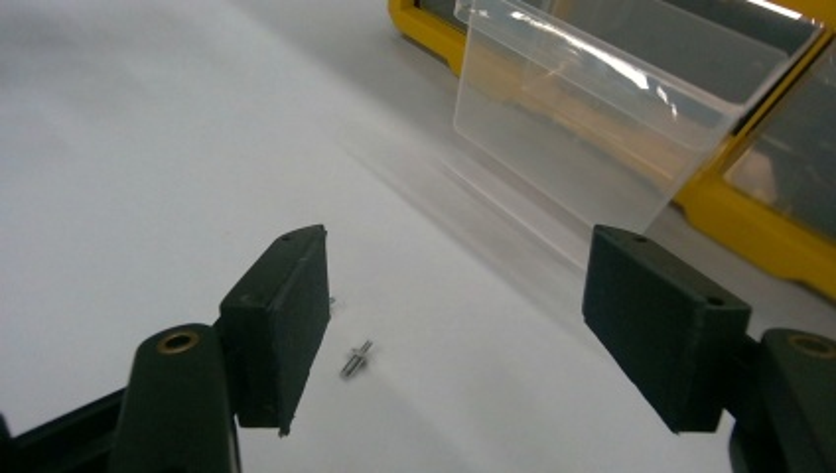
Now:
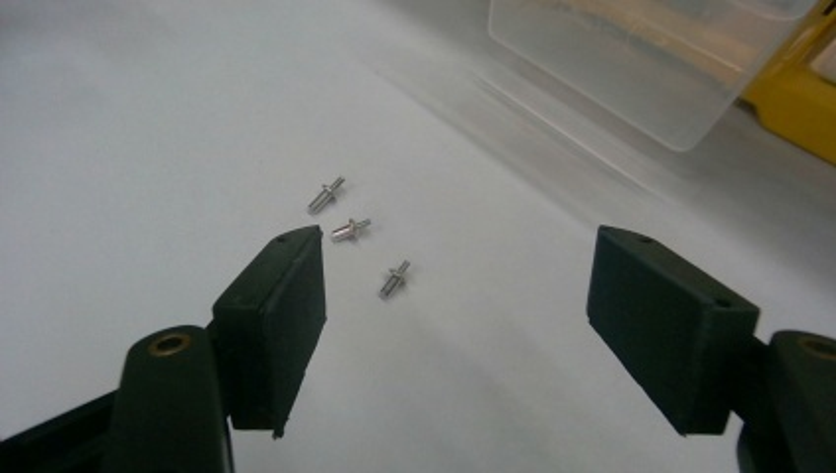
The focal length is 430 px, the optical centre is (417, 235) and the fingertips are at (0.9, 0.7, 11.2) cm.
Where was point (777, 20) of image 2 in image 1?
[697, 138]
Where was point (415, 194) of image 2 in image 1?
[380, 272]
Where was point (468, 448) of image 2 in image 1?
out of view
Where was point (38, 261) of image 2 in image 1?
out of view
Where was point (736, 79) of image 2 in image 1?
[668, 184]
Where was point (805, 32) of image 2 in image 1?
[721, 146]
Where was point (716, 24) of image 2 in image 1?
[648, 137]
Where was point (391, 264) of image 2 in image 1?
[354, 343]
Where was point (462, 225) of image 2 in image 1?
[425, 306]
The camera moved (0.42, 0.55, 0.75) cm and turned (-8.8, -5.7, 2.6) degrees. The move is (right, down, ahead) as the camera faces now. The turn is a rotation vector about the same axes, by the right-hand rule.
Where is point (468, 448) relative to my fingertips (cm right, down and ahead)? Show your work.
In image 1: out of view, so can't triangulate
Estimated depth ≈ 14.7 cm
Right of the camera = (x − centre x) × depth ÷ focal length = (468 − 417) × 14.7 ÷ 430 = 1.7 cm
Down from the camera = (y − centre y) × depth ÷ focal length = (448 − 235) × 14.7 ÷ 430 = 7.3 cm
From the fingertips = (right, down, depth) − fingertips = (1.7, 7.3, 14.7) − (0.9, 0.7, 11.2) = (0.8, 6.6, 3.5) cm
Is that point where the fingertips would close? no
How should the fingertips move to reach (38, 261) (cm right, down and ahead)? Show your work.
In image 1: out of view, so can't triangulate
Estimated depth ≈ 18.6 cm
Right of the camera ≈ -16.6 cm
Down from the camera ≈ 1.1 cm
From the fingertips = (right, down, depth) − fingertips = (-16.6, 1.1, 18.6) − (0.9, 0.7, 11.2) = (-17.5, 0.4, 7.4) cm
Is that point where the fingertips would close? no
